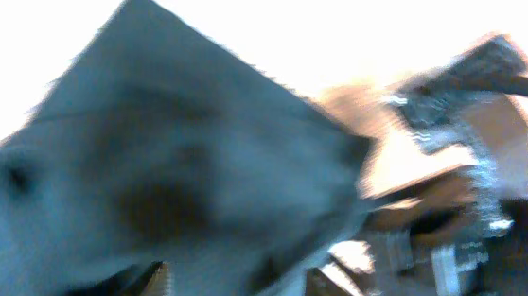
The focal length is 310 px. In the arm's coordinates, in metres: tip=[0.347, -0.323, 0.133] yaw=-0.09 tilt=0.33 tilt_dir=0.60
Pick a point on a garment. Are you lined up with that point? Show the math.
Garment: at (174, 165)
Where the gripper would land: (191, 172)
Error right in the picture: about -0.012 m
Error up in the picture: about 0.006 m
Picture right, in the arm's axes = (cos(yaw), sin(yaw)) = (cos(-0.09), sin(-0.09)) = (0.996, -0.090)
Picture up, in the arm's axes = (-sin(yaw), cos(yaw)) = (0.090, 0.996)
Move = error right * picture right + error up * picture up = -0.012 * (0.996, -0.090) + 0.006 * (0.090, 0.996) = (-0.011, 0.007) m
Goal = tip + move = (0.347, -0.323) + (-0.011, 0.007) = (0.336, -0.316) m
Distance to move = sqrt((-0.011)^2 + 0.007^2) = 0.013 m
Lined up (within 0.02 m)? 0.013 < 0.02, so yes
